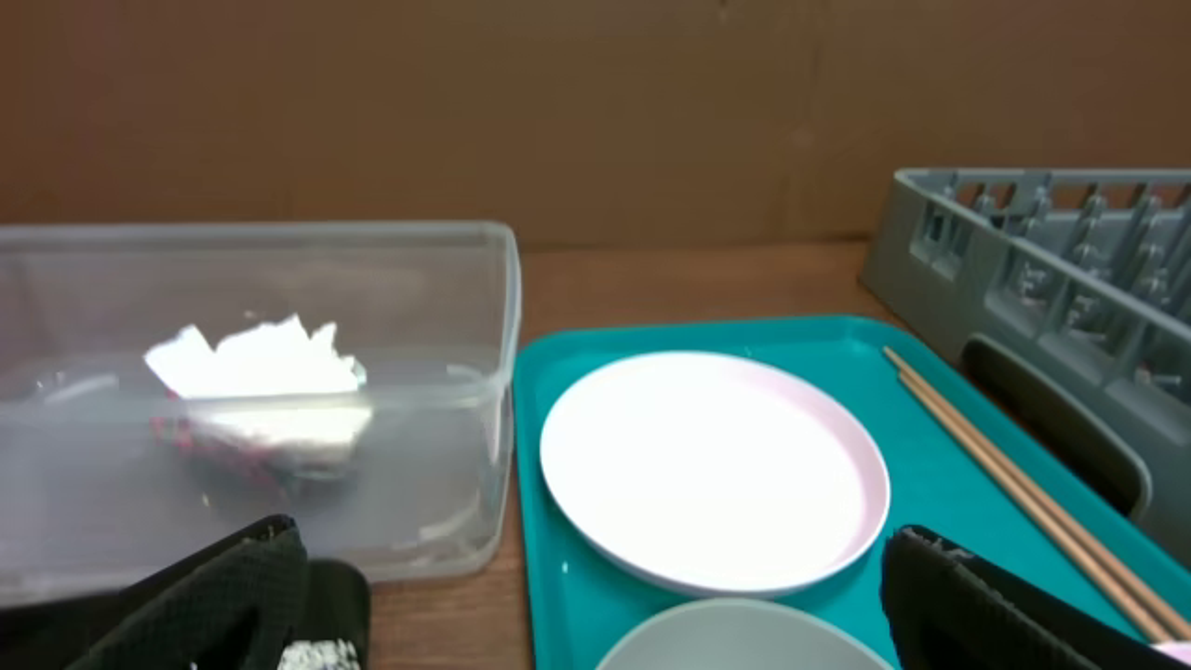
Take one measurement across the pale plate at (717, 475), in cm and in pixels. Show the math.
True span: about 18.2 cm
Edges: (541, 468), (889, 479)
Span in pixels = sqrt((889 - 541)^2 + (479 - 468)^2) = 348 px
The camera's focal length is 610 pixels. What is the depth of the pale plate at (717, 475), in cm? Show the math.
Distance from the camera = focal length * true span / span in pixels = 610 * 18.2 / 348 = 31.9 cm
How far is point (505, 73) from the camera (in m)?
0.53
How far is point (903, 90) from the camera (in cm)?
58.6
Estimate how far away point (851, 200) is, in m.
0.64
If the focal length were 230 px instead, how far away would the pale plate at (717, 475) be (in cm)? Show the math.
Distance from the camera = focal length * true span / span in pixels = 230 * 18.2 / 348 = 12.0 cm
